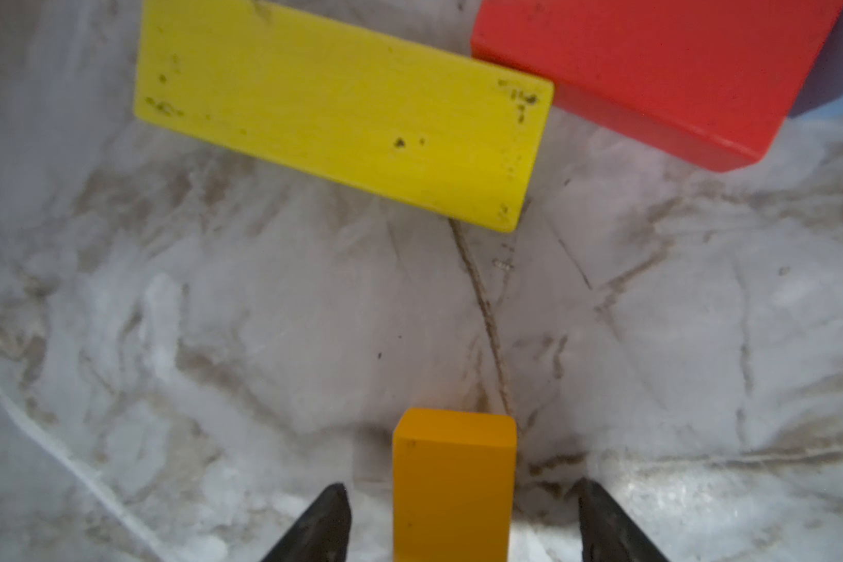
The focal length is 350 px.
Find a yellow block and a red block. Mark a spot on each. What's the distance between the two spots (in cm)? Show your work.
Yellow block: at (410, 121), depth ≈ 7.5 cm
Red block: at (682, 63), depth ≈ 6.8 cm
Offset in the image plane ≈ 5.4 cm
Depth offset = 7.5 - 6.8 = 0.7 cm
Distance = sqrt(offset in the image plane^2 + depth offset^2) = sqrt(5.4^2 + 0.7^2) = 5.4 cm
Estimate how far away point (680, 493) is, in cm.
9.5
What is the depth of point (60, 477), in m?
0.118
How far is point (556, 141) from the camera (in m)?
0.085
